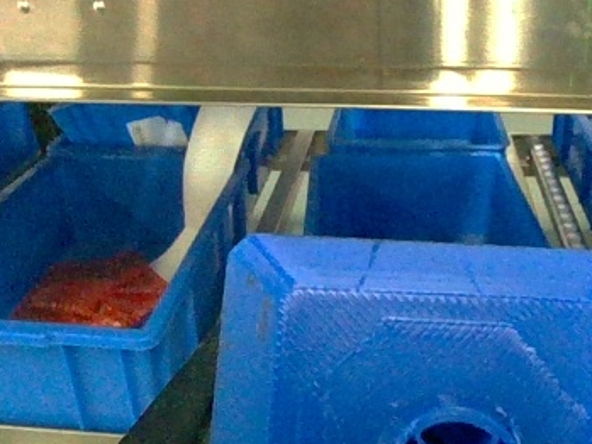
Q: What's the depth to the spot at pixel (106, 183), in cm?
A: 125.6 cm
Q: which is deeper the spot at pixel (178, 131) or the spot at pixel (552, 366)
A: the spot at pixel (178, 131)
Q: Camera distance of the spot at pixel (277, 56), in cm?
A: 48.6 cm
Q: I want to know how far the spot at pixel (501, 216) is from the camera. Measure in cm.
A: 110.7 cm
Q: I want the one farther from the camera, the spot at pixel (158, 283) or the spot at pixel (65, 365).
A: the spot at pixel (158, 283)
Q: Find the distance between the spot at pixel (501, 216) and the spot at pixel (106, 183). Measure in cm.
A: 69.6 cm
